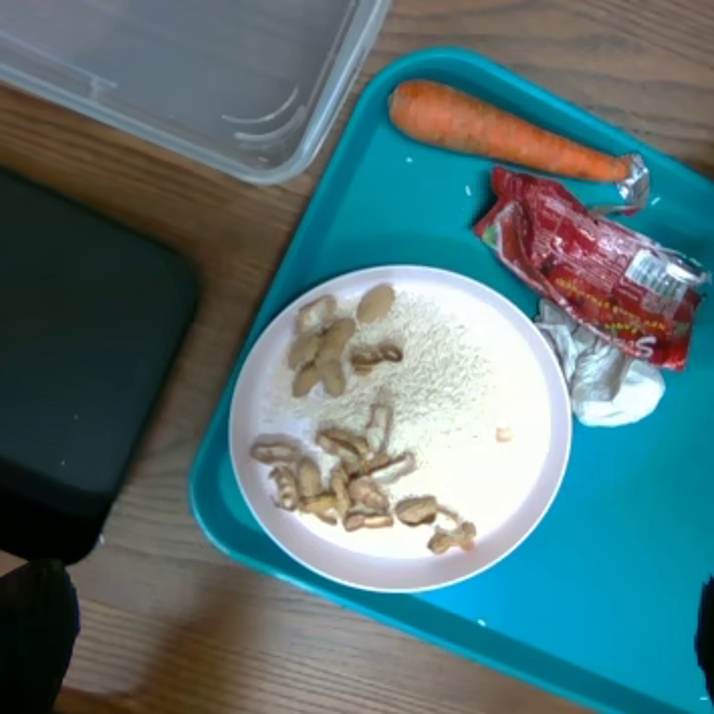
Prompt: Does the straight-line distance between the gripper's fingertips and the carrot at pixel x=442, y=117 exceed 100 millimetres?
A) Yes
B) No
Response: A

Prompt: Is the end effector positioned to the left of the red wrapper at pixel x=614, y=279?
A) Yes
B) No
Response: A

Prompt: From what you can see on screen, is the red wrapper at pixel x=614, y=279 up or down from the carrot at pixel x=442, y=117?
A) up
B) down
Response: B

